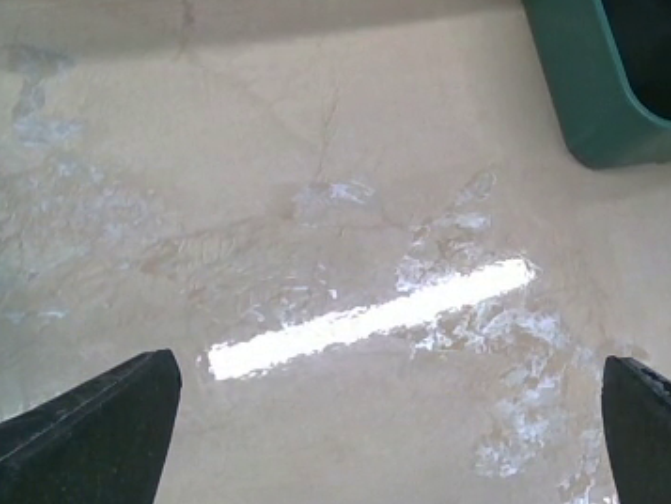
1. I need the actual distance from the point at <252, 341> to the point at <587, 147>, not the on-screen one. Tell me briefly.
The estimated distance from the point at <587, 147> to the point at <252, 341> is 0.215 m.
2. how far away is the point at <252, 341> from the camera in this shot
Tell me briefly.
Seen from the camera, the point at <252, 341> lies at a depth of 0.377 m.
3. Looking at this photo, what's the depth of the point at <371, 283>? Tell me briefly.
From the viewpoint of this photo, the point at <371, 283> is 0.394 m away.
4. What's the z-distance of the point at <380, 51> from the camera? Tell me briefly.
The point at <380, 51> sits 0.433 m from the camera.
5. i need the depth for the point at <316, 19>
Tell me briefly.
Relative to the camera, the point at <316, 19> sits at a depth of 0.432 m.
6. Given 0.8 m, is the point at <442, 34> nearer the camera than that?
Yep
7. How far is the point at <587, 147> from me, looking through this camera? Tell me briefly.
The camera sees the point at <587, 147> at a depth of 0.407 m.
